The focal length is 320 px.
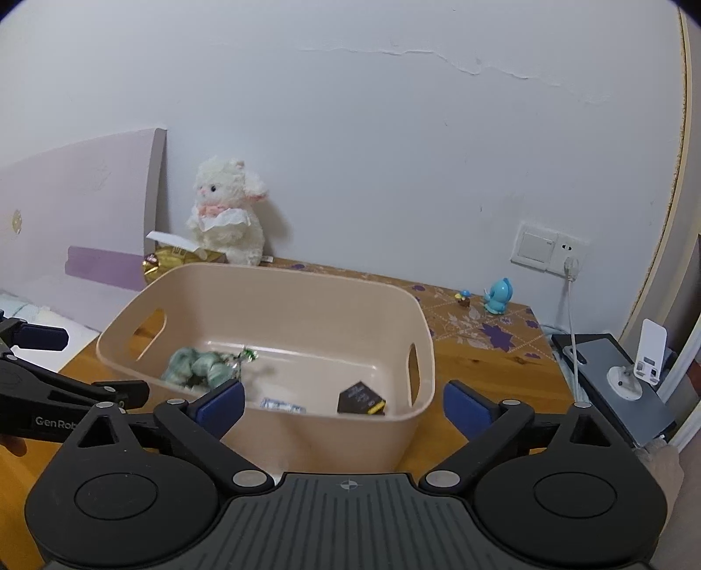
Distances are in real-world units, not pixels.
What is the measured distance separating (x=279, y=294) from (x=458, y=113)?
1.441 ft

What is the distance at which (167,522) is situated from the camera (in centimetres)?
4.0

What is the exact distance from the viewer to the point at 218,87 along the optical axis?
0.515 metres

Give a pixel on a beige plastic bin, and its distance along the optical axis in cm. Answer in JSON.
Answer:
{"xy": [281, 290], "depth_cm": 37.8}

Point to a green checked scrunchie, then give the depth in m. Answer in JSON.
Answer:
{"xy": [197, 364], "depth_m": 0.305}

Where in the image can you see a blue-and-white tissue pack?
(281, 404)

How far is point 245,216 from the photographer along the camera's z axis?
549mm

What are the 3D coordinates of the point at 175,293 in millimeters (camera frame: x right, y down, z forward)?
(-206, -17, 357)

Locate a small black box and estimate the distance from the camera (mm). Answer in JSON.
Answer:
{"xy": [362, 398], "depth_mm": 326}

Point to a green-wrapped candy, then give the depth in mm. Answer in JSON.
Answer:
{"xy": [248, 354], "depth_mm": 337}

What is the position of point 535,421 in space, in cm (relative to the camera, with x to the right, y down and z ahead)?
(5.5, 3.3, 8.1)

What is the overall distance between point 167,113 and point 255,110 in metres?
0.227

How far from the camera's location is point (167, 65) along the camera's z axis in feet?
1.613

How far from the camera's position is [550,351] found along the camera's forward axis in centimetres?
48.7

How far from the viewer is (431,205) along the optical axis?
577 mm

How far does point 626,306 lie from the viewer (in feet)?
1.897

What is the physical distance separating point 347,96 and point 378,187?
183 millimetres

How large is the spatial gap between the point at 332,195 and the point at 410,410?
457 millimetres

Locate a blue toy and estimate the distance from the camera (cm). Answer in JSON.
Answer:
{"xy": [497, 298], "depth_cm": 56.0}

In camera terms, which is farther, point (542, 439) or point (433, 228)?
point (433, 228)

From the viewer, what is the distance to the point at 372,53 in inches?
17.78

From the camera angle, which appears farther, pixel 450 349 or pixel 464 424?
pixel 450 349

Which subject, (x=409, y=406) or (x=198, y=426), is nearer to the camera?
(x=198, y=426)
